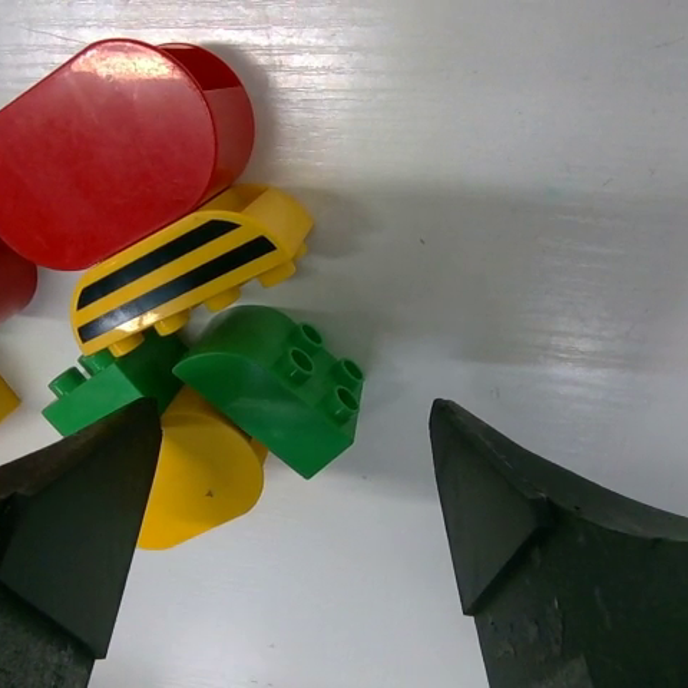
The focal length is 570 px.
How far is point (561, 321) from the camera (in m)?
0.154
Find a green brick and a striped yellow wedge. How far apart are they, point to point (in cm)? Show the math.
Green brick: at (102, 390), depth ≈ 15.1 cm
Striped yellow wedge: at (179, 273), depth ≈ 13.2 cm
Difference across the image ≈ 3.9 cm
Depth difference = 15.1 − 13.2 = 1.9 cm
Total distance = √(difference across the image² + depth difference²) = √(3.9² + 1.9²) = 4.3 cm
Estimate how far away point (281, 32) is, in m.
0.134
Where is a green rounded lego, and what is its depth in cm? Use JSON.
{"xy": [274, 387], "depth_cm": 14.2}
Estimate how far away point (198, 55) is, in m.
0.133
